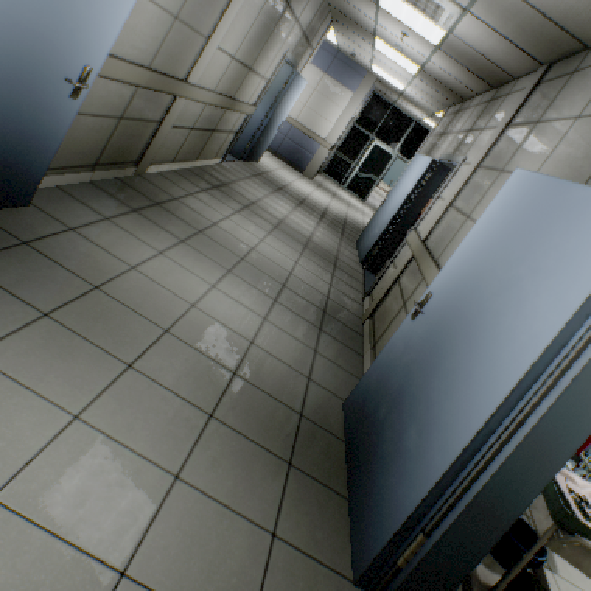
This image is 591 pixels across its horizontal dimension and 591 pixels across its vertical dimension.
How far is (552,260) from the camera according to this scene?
6.96 ft

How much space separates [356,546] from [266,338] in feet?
5.85

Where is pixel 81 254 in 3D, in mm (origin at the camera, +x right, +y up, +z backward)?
(-1397, 294, -3447)

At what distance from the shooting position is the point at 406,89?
37.4 feet

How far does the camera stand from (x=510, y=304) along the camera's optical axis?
89.1 inches

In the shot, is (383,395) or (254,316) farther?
(254,316)

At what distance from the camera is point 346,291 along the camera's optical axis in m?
6.26

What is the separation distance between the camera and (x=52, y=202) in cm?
383

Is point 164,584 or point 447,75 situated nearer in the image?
point 164,584

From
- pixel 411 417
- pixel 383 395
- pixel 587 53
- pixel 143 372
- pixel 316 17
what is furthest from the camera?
pixel 316 17

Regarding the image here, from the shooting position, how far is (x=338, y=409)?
11.9 ft

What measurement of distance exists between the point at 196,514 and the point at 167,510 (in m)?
0.13

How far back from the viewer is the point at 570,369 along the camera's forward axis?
183 cm

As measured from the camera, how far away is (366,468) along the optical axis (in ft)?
9.10

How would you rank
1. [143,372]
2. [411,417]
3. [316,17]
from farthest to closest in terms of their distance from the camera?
[316,17] → [143,372] → [411,417]

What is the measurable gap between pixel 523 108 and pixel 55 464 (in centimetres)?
474

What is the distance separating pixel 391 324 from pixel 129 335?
2.41 m

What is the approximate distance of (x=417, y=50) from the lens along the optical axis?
7.29 m

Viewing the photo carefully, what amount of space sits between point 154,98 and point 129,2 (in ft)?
5.76

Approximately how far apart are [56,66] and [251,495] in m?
2.53

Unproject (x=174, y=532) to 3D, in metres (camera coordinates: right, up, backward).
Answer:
(-0.45, -0.90, -2.09)

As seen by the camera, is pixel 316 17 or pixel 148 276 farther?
pixel 316 17

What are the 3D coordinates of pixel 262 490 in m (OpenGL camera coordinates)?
(-0.14, -0.92, -2.54)
